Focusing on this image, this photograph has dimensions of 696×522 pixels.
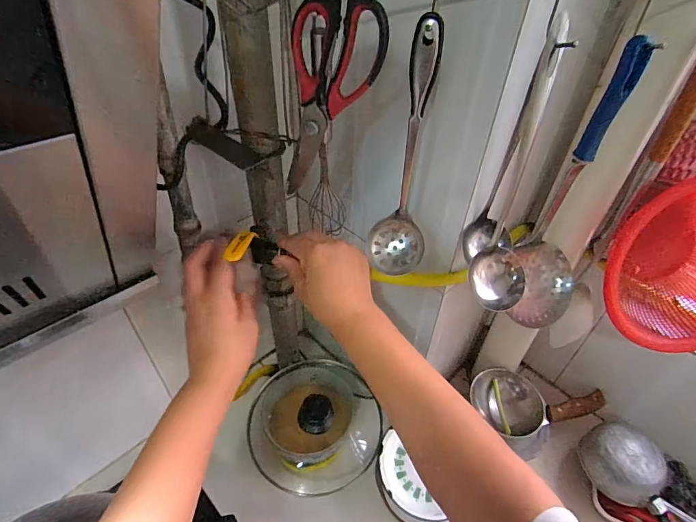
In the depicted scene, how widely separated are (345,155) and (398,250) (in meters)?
0.151

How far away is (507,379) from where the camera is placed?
26.67 inches

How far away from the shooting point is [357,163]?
0.518 metres

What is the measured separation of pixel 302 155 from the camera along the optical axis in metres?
0.407

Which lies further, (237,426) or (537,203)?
(237,426)

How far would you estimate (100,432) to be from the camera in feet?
2.175

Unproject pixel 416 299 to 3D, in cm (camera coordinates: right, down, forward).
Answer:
(9.9, 5.4, 55.7)

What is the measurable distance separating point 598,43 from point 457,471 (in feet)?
1.462

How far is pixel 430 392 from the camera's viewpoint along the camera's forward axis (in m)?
0.339

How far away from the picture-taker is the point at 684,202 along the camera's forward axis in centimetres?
48.3

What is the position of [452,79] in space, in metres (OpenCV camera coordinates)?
(0.099, -0.168, 0.365)

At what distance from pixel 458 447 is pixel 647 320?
0.425m

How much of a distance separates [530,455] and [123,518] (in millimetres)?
625

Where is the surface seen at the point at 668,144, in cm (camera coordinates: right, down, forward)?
(33.1, -12.1, 38.9)

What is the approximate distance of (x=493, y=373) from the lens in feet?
2.262

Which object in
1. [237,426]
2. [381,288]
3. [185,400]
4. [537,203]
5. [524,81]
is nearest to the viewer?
[524,81]

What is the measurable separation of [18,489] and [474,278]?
0.722 m

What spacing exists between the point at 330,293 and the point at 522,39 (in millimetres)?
276

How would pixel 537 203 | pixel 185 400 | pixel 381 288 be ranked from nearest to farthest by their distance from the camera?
pixel 185 400 < pixel 537 203 < pixel 381 288

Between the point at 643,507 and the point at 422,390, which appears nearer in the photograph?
the point at 422,390

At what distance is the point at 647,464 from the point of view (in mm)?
576

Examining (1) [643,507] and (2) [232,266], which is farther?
(1) [643,507]

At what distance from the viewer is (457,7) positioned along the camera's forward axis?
33.4 centimetres
